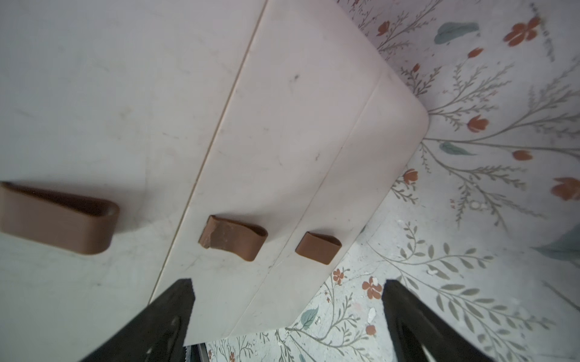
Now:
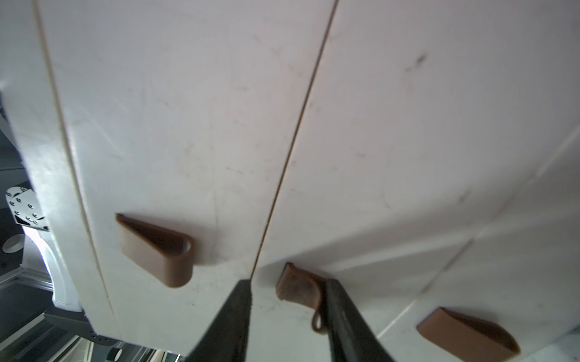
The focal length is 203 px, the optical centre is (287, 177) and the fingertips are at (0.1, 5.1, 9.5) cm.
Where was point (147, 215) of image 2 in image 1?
[54, 182]
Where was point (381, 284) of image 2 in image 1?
[277, 221]
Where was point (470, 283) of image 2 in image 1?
[320, 213]
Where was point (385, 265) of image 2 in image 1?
[277, 210]
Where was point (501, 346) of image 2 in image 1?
[335, 245]
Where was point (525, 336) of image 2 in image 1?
[344, 239]
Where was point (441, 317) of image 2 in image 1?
[308, 238]
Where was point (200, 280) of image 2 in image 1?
[116, 250]
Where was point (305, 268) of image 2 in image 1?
[225, 217]
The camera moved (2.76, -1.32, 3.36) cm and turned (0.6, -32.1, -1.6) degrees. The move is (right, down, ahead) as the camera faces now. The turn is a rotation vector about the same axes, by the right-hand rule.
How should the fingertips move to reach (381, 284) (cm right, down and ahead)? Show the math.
Same point in image 1: (277, 221)
Lens distortion: small
With the camera's turn undone = (277, 221) rotated by (-0.6, 32.1, 1.6) degrees = (399, 231)
Shift in y = 231 − 284 = -53 px
Pixels from centre = 231 − 177 = 54 px
Depth = (focal length × move down − pixels from centre × move ahead) / shift = (203 × (-1.32) − 54 × 3.36) / (-53) = (-267.96 − 181.44) / (-53) = -449.4 / (-53) = 8.5 cm
Right of the camera ≈ 3.9 cm
Down from the camera ≈ 4.2 cm
Offset = (right, down, depth) − fingertips = (3.9, 4.2, 8.5) − (0.1, 5.1, 9.5) = (3.8, -0.9, -1.0) cm
Would the fingertips close on that exact spot? maybe
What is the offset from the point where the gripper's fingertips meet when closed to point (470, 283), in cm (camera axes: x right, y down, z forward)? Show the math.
Same point in image 1: (320, 213)
Lens distortion: small
With the camera's turn undone = (320, 213) rotated by (-0.6, 32.1, 1.6) degrees = (464, 230)
Shift in y = 230 − 283 = -53 px
Pixels from centre = 230 − 177 = 53 px
Depth = (focal length × move down − pixels from centre × move ahead) / shift = (203 × (-1.32) − 53 × 3.36) / (-53) = (-267.96 − 178.08) / (-53) = -446.04 / (-53) = 8.4 cm
Right of the camera ≈ 7.6 cm
Down from the camera ≈ 4.1 cm
Offset = (right, down, depth) − fingertips = (7.6, 4.1, 8.4) − (0.1, 5.1, 9.5) = (7.5, -1.0, -1.1) cm
Would the fingertips close on that exact spot? no
